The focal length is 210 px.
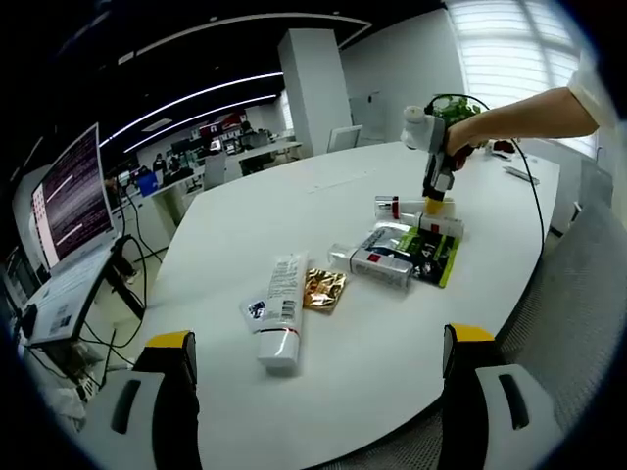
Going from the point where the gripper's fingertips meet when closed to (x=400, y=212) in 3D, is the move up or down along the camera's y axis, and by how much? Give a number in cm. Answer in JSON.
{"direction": "up", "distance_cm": 9.2}

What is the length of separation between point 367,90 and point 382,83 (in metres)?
0.368

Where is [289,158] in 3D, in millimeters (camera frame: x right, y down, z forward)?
(-495, -1324, 3403)

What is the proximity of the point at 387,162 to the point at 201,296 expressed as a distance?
826mm

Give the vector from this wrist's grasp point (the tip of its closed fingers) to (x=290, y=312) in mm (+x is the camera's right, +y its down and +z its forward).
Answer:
(-27, 34, 87)

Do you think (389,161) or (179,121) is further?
(179,121)

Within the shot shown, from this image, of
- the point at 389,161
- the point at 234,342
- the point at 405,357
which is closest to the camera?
the point at 405,357

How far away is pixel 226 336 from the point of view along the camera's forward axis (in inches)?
8.72

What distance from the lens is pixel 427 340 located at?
0.174 meters

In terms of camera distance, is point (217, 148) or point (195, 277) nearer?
point (195, 277)

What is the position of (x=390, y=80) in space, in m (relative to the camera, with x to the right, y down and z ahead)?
(1.105, -2.348, 2.375)

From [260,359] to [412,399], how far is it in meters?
0.150

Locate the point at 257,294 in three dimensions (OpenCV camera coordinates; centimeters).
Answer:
(-8.8, 8.6, 28.1)

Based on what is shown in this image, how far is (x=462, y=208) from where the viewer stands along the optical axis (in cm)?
38.3

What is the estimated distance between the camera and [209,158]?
6.278 ft

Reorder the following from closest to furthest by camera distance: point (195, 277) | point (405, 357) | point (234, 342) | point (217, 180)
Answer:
point (405, 357) < point (234, 342) < point (195, 277) < point (217, 180)

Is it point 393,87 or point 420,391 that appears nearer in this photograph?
point 420,391

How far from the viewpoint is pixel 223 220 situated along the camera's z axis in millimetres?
555

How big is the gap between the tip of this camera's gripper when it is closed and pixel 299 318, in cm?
10.0

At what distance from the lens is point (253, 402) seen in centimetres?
14.5

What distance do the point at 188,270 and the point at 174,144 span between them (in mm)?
5764

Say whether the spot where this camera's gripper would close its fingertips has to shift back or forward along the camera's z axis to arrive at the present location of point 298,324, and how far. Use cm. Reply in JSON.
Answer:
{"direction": "forward", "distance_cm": 8.1}

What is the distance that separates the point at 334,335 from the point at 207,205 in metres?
0.755

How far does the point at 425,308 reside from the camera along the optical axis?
208mm

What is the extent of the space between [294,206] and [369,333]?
15.98 inches

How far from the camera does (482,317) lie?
0.556 ft

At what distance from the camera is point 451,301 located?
0.205 meters
